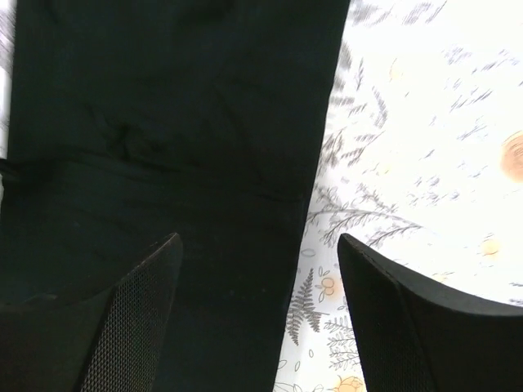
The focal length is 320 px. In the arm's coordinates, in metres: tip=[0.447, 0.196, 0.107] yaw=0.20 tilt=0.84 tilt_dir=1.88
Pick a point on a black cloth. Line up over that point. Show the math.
Black cloth: at (167, 116)
Spot straight below the gripper: (274, 221)
Error right in the picture ≈ -0.077 m
Error up in the picture ≈ 0.076 m
Picture right, in the arm's axes = (cos(yaw), sin(yaw)) = (cos(0.20), sin(0.20)) = (0.980, 0.199)
Picture up, in the arm's axes = (-sin(yaw), cos(yaw)) = (-0.199, 0.980)
Move = error right × picture right + error up × picture up = -0.077 × (0.980, 0.199) + 0.076 × (-0.199, 0.980) = (-0.091, 0.059) m
Goal = tip + move = (0.447, 0.196) + (-0.091, 0.059) = (0.356, 0.255) m
Length of the move = √((-0.091)² + 0.059²) = 0.108 m
Already lined up (within 0.02 m)? 0.108 ≥ 0.02, so no
